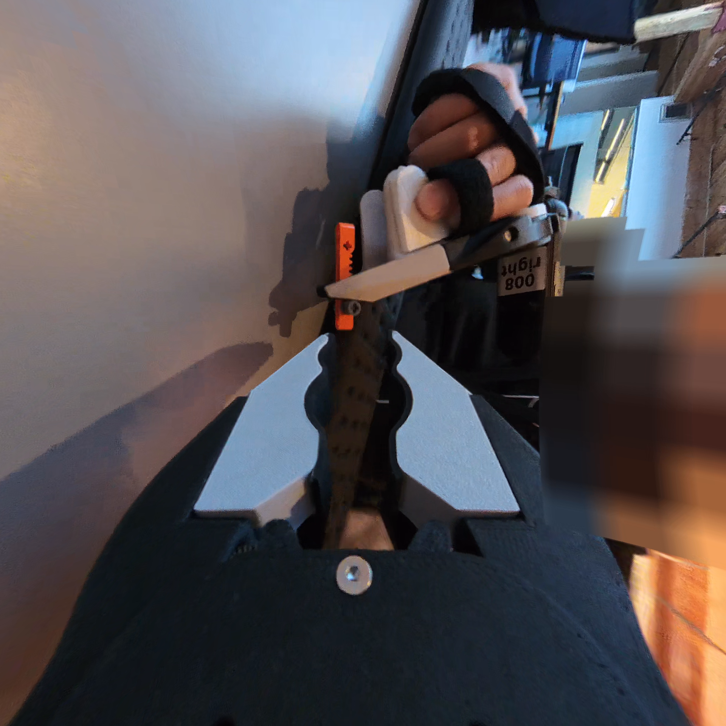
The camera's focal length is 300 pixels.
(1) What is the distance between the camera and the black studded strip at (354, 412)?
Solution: Looks like 0.237 meters.
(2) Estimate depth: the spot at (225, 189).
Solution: Depth: 0.128 meters.
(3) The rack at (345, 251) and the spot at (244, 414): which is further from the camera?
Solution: I'd go with the rack at (345, 251).
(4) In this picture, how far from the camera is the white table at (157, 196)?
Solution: Approximately 0.105 meters.
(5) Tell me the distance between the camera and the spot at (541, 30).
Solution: It's 0.866 meters away.
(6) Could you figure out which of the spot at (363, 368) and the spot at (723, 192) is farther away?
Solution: It's the spot at (723, 192).
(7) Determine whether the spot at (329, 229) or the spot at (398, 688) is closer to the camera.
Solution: The spot at (398, 688) is in front.
